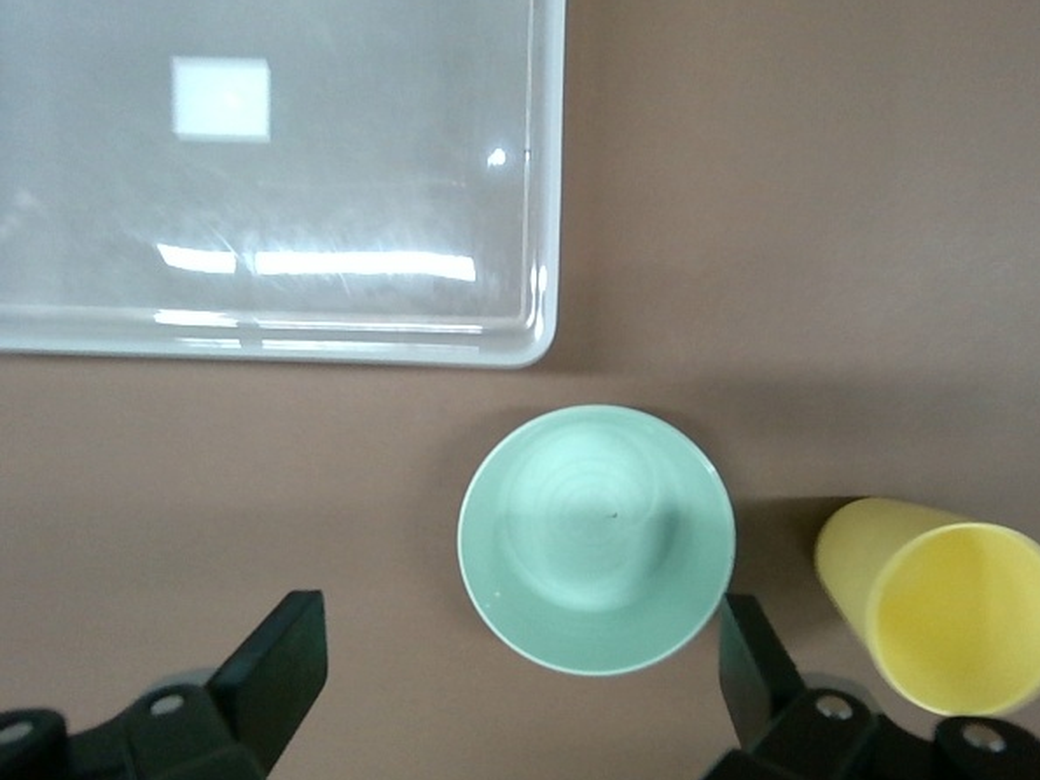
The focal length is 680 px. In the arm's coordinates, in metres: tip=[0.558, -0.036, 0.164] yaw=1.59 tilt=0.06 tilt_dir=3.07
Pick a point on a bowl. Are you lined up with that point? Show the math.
Bowl: pixel (595, 537)
Going straight down, the gripper lands at: (542, 498)
Error right in the image ~ 0.026 m
Error up in the image ~ -0.020 m
Image right, in the arm's axes = (cos(yaw), sin(yaw)) = (cos(1.59), sin(1.59)) = (-0.019, 1.000)
Image up, in the arm's axes = (-sin(yaw), cos(yaw)) = (-1.000, -0.019)
Move = error right * image right + error up * image up = 0.026 * (-0.019, 1.000) + (-0.020) * (-1.000, -0.019) = (0.020, 0.026) m
New position = tip + move = (0.558, -0.036) + (0.020, 0.026) = (0.578, -0.010) m
Length of the move = sqrt(0.020**2 + 0.026**2) = 0.033 m
Lined up (within 0.02 m)? 0.033 >= 0.02, so no
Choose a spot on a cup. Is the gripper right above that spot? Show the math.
Cup: pixel (944, 602)
Going straight down, the gripper lands at: (542, 498)
Error right in the image ~ 0.182 m
Error up in the image ~ -0.046 m
Image right, in the arm's axes = (cos(yaw), sin(yaw)) = (cos(1.59), sin(1.59)) = (-0.019, 1.000)
Image up, in the arm's axes = (-sin(yaw), cos(yaw)) = (-1.000, -0.019)
Move = error right * image right + error up * image up = 0.182 * (-0.019, 1.000) + (-0.046) * (-1.000, -0.019) = (0.043, 0.183) m
New position = tip + move = (0.558, -0.036) + (0.043, 0.183) = (0.601, 0.147) m
Length of the move = sqrt(0.043**2 + 0.183**2) = 0.188 m
Lined up (within 0.02 m)? 0.188 >= 0.02, so no
